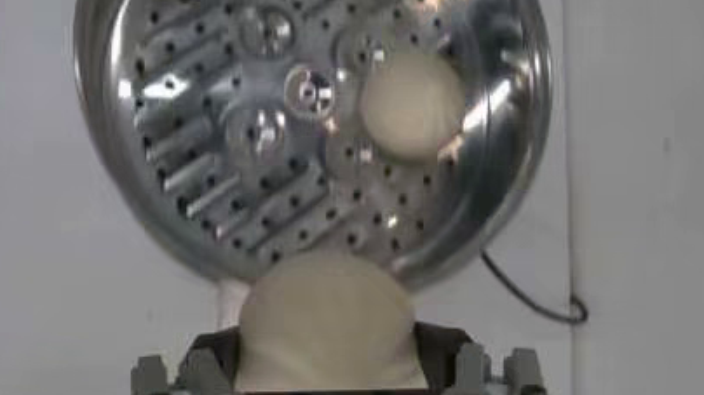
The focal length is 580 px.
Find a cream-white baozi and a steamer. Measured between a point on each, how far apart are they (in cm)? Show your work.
Cream-white baozi: pixel (324, 319), depth ~ 22.2 cm
Steamer: pixel (314, 79), depth ~ 41.6 cm
Offset across the image ~ 13.9 cm
Depth offset = 41.6 - 22.2 = 19.4 cm
Straight-line distance = sqrt(offset across the image**2 + depth offset**2) = sqrt(13.9**2 + 19.4**2) = 23.9 cm
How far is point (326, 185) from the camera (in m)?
0.412
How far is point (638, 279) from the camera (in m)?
0.599
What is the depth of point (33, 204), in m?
0.509
